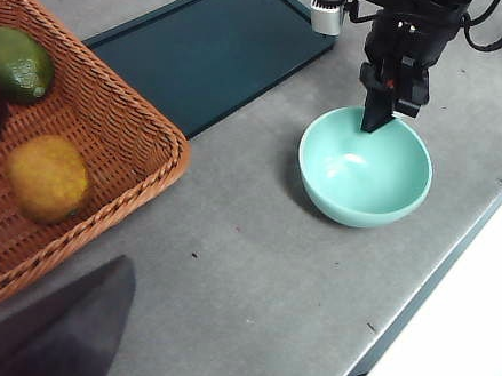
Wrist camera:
Does reaching the yellow-brown fruit mean moving the hand left or right?

It's left for the yellow-brown fruit.

How far forward along the gripper's pointing direction does the yellow-brown fruit sit relative to the gripper's fingertips?

Around 254 millimetres to go.

do i go right to grab the green fruit? Yes or no?

No

Give the along-axis distance from the fingertip plane to the wicker basket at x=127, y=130.

Roughly 323 millimetres ahead of the tips.

What is the fingertip distance to the mint-green bowl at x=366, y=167?

My estimate: 386 millimetres.

